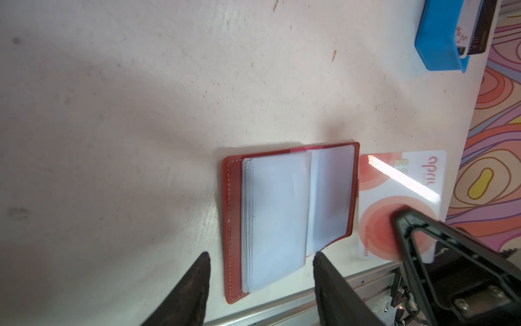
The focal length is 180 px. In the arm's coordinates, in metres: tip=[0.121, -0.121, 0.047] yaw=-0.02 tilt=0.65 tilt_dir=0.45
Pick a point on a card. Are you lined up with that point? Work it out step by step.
Card: at (395, 181)
Spot straight below the gripper: (230, 232)
Error right in the image ≈ 0.109 m
Error up in the image ≈ 0.027 m
Image right, in the arm's axes = (cos(yaw), sin(yaw)) = (cos(-0.02), sin(-0.02)) = (1.000, -0.020)
Image up, in the arm's axes = (-sin(yaw), cos(yaw)) = (0.020, 1.000)
Move = error right × image right + error up × image up = 0.109 × (1.000, -0.020) + 0.027 × (0.020, 1.000) = (0.110, 0.025) m
Goal = tip + move = (0.121, -0.121) + (0.110, 0.025) = (0.231, -0.096) m
Distance to move = √(0.110² + 0.025²) = 0.113 m
Lined up (within 0.02 m)? 0.113 ≥ 0.02, so no
